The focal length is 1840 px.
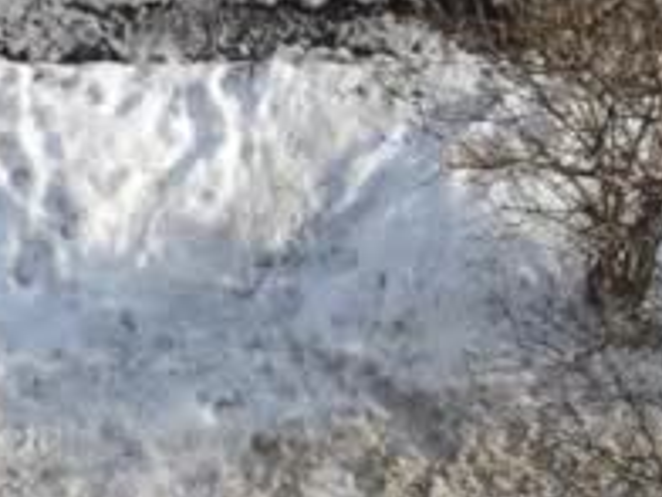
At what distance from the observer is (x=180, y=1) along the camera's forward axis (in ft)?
24.8

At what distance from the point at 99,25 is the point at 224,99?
640 mm

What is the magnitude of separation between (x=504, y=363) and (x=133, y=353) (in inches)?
54.9

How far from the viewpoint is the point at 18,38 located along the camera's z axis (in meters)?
7.37

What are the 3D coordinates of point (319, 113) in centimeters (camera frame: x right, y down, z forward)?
(-5, -53, 731)

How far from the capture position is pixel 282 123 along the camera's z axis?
286 inches

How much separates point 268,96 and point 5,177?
1100mm

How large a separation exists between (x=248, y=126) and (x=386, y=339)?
1000mm

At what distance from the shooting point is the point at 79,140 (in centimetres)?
707

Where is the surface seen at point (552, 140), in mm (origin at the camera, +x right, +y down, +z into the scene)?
(831, -409, 7240)

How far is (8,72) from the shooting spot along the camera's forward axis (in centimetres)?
718

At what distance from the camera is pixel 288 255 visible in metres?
7.07

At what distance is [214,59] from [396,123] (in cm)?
78

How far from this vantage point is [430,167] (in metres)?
7.27

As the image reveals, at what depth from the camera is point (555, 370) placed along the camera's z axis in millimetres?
7058

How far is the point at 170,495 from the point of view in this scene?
6.64 metres

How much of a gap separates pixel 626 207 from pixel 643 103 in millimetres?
488

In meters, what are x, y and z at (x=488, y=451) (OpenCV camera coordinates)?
(0.57, 0.75, 6.92)
